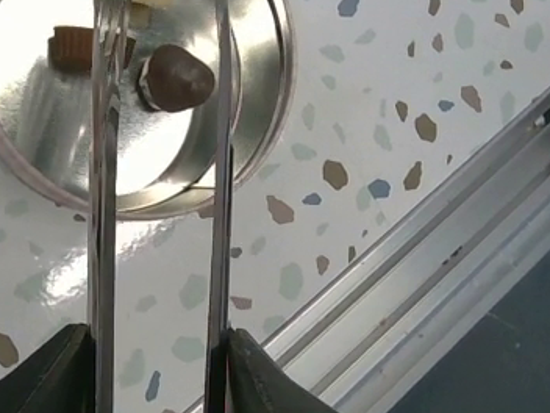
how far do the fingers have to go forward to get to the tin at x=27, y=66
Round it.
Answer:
Around 6 inches
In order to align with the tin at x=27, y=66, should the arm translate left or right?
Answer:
Left
